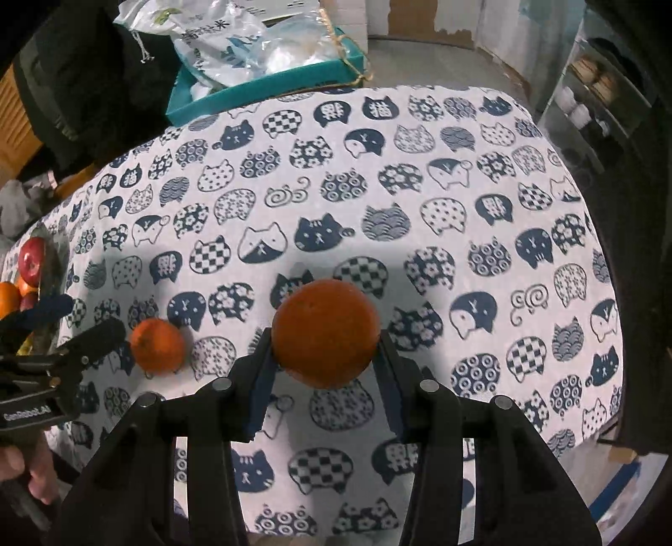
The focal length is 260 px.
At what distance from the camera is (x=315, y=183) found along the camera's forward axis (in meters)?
0.223

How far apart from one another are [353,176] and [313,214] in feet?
0.171

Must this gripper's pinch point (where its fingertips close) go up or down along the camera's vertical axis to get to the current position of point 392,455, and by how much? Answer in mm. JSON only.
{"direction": "down", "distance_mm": 81}

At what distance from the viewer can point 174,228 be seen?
0.732ft

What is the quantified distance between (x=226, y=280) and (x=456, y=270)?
0.184m

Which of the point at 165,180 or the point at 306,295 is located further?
the point at 165,180

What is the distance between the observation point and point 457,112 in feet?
0.724

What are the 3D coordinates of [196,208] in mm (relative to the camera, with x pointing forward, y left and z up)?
(228, 126, 62)

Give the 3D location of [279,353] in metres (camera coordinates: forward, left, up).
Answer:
(0.098, 0.018, -0.032)

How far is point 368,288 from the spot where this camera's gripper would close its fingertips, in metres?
0.071

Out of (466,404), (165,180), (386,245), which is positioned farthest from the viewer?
(165,180)

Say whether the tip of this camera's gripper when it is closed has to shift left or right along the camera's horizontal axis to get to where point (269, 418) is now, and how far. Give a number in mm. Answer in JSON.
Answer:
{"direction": "left", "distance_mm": 39}

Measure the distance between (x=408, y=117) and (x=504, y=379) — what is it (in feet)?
0.842

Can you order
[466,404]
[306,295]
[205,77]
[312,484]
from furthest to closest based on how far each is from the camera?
[205,77] → [312,484] → [306,295] → [466,404]

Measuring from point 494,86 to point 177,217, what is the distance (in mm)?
1427

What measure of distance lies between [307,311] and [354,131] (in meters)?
0.205

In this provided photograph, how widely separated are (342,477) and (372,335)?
0.110 meters

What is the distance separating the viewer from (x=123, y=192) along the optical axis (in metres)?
0.240

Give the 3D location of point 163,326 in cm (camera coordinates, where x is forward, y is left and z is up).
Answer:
(16.1, 11.9, -4.0)

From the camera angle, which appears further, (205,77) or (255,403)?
(205,77)

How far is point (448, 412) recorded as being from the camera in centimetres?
5.9

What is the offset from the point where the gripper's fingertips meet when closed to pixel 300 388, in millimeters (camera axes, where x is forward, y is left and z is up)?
(35, 18, -43)

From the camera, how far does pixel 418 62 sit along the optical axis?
2.969 ft

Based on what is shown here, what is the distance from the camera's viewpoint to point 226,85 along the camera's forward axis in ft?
1.153

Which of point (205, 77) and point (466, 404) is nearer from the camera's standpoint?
point (466, 404)

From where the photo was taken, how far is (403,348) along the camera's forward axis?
16.9cm

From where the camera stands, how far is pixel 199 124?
0.796 ft
